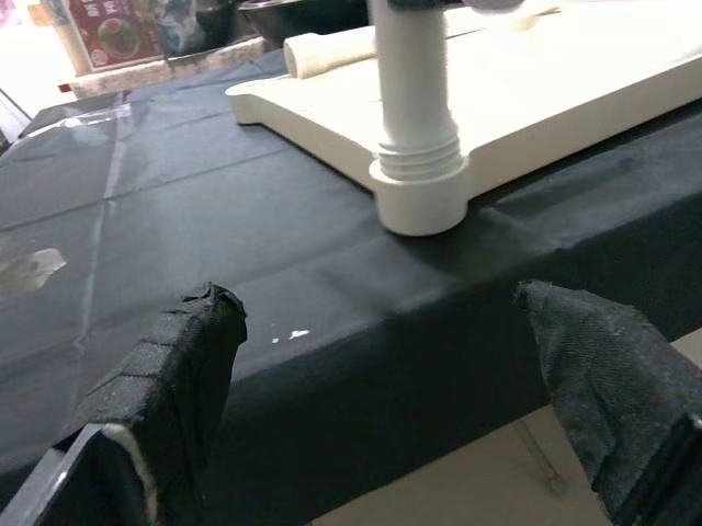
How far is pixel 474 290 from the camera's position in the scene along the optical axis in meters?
0.206

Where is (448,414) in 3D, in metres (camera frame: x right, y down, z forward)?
(0.043, 0.071, 0.212)

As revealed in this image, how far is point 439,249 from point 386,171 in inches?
1.96

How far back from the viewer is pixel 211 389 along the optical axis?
0.083 metres

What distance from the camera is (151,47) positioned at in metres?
1.158

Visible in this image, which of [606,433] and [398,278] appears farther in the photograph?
[398,278]

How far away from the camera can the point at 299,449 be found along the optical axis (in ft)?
0.630

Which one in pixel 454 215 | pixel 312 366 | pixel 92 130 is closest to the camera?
pixel 312 366

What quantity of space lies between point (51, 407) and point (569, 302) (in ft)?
0.671

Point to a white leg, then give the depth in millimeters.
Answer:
[416, 99], 213 millimeters

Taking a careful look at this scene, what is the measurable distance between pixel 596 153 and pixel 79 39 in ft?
4.102

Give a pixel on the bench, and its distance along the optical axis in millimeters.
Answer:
(221, 240), 291 millimeters

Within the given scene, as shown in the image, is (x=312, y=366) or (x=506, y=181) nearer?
(x=312, y=366)

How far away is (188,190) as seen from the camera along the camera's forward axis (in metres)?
0.377

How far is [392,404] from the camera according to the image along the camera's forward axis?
0.200 m

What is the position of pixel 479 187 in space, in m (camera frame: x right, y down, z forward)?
(0.074, -0.045, 0.271)

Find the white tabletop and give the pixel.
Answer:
(570, 77)

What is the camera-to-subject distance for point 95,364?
0.683ft

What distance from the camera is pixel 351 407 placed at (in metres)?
0.193

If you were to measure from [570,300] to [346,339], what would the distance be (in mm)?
118
